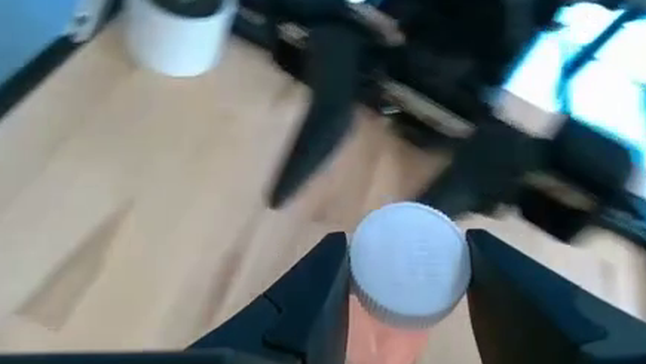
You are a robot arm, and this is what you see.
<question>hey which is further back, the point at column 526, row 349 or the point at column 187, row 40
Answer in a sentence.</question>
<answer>The point at column 187, row 40 sits farther back.</answer>
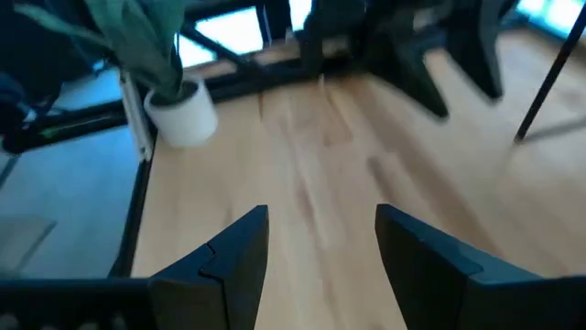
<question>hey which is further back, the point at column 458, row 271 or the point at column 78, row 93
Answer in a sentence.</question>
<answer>The point at column 78, row 93 sits farther back.</answer>
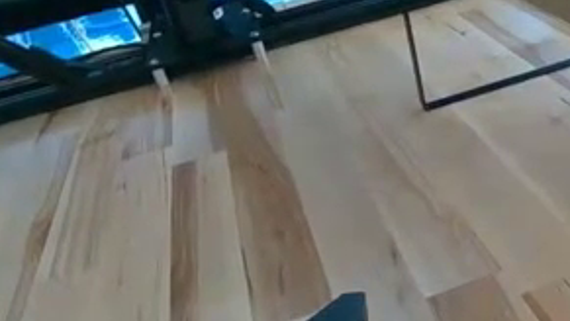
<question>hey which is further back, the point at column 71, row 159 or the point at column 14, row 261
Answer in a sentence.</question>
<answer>The point at column 71, row 159 sits farther back.</answer>
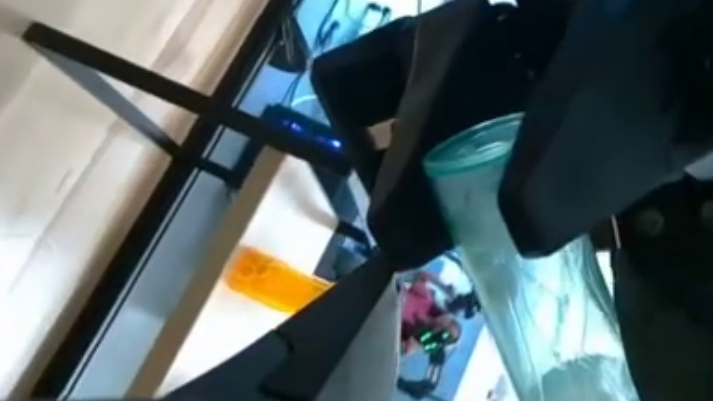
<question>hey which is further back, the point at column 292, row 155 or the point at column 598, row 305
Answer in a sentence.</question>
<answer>The point at column 292, row 155 sits farther back.</answer>
